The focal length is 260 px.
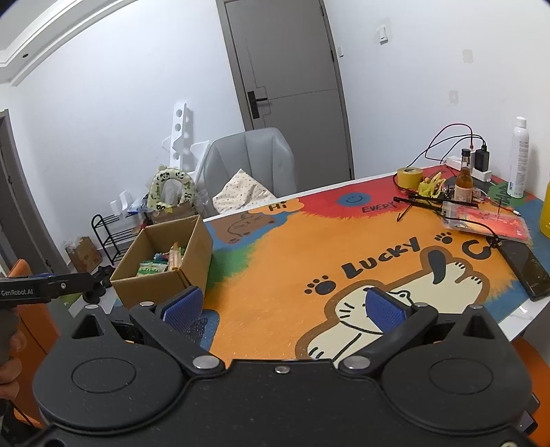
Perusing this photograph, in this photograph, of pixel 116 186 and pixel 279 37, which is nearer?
pixel 279 37

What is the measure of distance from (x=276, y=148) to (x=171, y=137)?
1.09 metres

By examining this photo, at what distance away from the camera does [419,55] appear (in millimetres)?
838

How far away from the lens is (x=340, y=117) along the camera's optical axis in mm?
2015

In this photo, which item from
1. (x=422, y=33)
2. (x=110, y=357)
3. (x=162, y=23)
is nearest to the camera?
(x=110, y=357)

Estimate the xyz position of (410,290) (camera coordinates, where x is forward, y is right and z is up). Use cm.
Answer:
(36.1, 20.2, -10.0)

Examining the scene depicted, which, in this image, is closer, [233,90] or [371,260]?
[371,260]

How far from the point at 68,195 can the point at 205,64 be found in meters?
1.83

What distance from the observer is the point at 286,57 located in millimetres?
1732

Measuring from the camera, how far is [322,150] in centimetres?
213.1

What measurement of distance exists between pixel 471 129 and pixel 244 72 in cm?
167.1

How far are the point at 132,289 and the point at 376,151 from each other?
1686 mm

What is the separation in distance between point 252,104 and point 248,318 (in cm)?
187.6

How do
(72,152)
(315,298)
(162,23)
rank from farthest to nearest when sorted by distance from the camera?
(72,152)
(162,23)
(315,298)

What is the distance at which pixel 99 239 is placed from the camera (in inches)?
76.78

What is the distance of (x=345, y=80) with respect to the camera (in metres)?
1.77

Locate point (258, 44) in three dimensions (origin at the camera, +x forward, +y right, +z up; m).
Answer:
(1.653, -0.192, 1.439)

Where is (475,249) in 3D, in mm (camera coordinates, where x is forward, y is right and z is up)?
(391, 372, -44)

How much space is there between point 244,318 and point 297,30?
2139mm

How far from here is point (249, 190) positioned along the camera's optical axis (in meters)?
1.24

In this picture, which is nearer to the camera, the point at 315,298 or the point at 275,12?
the point at 315,298

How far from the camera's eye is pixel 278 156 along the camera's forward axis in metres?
1.21

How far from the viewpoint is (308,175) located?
2.22 metres
